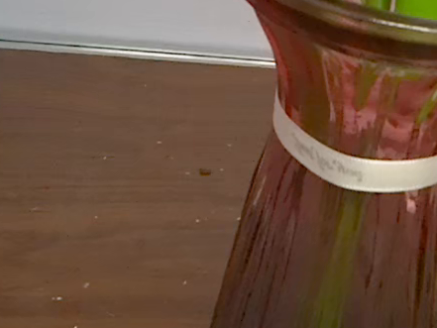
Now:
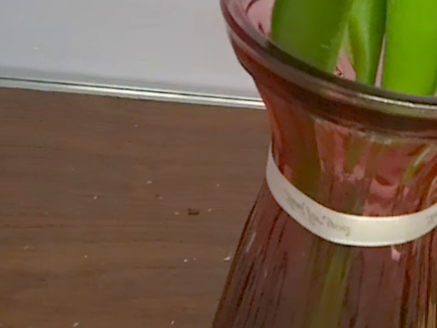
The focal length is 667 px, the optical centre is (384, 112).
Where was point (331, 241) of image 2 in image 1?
[342, 187]
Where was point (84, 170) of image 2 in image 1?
[93, 131]
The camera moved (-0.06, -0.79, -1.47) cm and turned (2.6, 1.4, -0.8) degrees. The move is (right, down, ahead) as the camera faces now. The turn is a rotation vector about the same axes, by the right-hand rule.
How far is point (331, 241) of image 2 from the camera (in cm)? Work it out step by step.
Match in image 1: (342, 187)
Lens distortion: small, but non-square pixels can throw off triangulation
Depth ≈ 20.1 cm
